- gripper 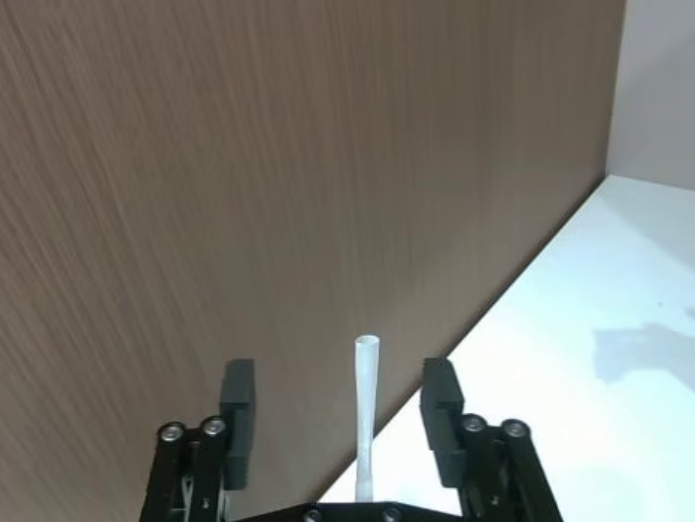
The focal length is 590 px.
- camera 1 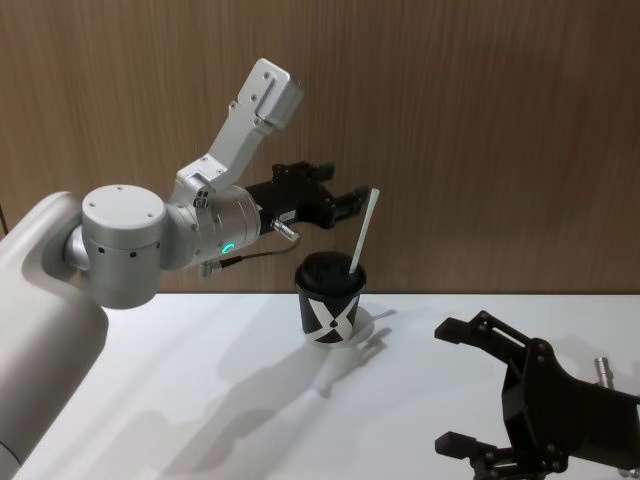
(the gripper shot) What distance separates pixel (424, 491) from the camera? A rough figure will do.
~41 cm
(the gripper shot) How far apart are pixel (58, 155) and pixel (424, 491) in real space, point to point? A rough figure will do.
~32 cm
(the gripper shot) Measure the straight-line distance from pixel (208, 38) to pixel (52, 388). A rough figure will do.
~15 cm
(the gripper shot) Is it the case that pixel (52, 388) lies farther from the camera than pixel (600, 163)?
no
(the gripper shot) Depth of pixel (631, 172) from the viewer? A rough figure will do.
~69 cm
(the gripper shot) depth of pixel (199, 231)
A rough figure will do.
~26 cm
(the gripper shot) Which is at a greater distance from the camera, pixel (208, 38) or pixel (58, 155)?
pixel (208, 38)
